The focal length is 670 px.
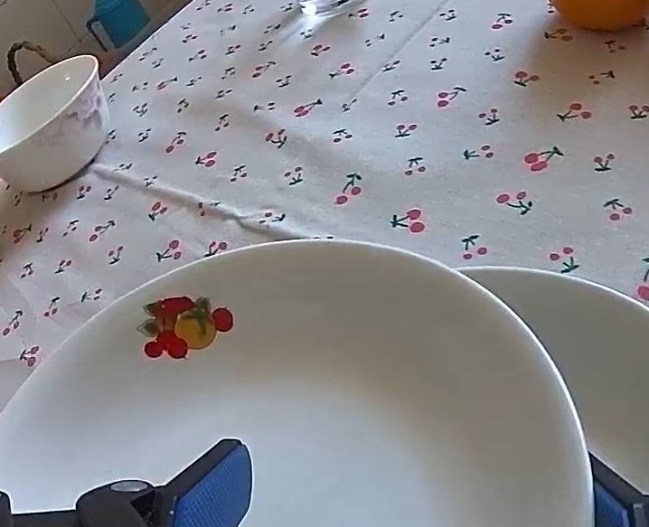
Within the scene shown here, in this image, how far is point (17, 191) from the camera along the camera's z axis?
46.6 cm

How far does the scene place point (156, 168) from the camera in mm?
406

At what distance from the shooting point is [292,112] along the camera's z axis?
0.39 meters

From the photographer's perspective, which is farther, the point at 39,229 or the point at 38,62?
the point at 38,62

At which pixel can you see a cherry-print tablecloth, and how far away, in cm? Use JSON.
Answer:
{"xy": [518, 152], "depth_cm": 29.6}

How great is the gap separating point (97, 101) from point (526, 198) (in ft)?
0.97

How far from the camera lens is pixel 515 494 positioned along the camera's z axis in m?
0.12

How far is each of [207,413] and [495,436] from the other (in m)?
0.08

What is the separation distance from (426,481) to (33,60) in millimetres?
1867

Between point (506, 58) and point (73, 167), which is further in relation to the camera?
point (73, 167)

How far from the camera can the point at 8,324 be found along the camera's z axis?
14.44 inches

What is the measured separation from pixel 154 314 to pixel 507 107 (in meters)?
0.21

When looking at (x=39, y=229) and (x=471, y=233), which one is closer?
(x=471, y=233)

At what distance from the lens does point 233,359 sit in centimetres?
17.9

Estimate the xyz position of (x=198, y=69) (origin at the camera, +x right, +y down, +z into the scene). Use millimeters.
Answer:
(-95, -143, 477)

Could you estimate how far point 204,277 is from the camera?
181 mm

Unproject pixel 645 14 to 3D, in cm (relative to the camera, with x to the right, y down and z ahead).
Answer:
(16.8, -13.7, 31.5)

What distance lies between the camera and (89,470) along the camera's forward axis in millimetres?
174
